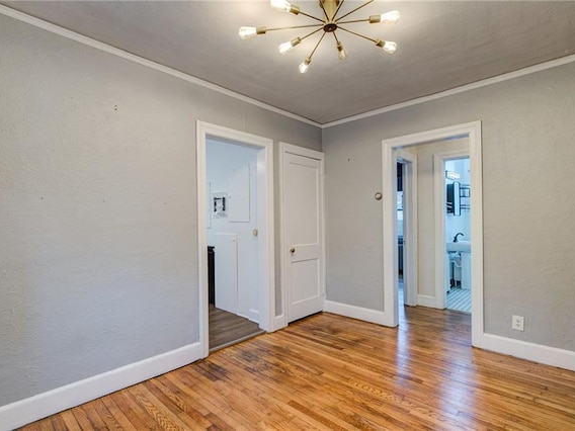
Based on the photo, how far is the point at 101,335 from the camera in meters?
2.17

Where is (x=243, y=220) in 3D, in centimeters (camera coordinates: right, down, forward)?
(-55, 6, 385)

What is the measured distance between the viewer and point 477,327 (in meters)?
3.04

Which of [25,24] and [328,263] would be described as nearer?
[25,24]

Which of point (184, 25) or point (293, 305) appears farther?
point (293, 305)

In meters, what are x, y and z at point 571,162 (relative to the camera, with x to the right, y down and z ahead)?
(2.28, -0.43, 2.63)

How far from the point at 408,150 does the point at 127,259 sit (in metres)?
3.79

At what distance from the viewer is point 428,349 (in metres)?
3.02

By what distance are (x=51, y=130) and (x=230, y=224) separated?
2.34m

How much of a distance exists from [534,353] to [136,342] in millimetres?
3295

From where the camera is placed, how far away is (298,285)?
12.6 ft

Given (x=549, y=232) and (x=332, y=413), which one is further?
(x=549, y=232)

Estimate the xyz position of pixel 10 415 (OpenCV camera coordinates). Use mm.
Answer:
(-1645, 1186, 1781)

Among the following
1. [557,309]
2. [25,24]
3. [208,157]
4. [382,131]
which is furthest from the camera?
[208,157]

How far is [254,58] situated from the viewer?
2.48 meters

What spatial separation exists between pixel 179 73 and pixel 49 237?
5.41 feet

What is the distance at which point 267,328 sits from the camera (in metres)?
3.43

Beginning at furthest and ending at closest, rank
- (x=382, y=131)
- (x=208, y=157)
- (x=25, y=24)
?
1. (x=208, y=157)
2. (x=382, y=131)
3. (x=25, y=24)

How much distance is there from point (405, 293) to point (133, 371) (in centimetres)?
369

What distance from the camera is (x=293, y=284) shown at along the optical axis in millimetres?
3755

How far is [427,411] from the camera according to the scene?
205 centimetres

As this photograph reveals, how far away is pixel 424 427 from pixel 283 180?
2.56 m

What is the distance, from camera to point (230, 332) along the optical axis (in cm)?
338
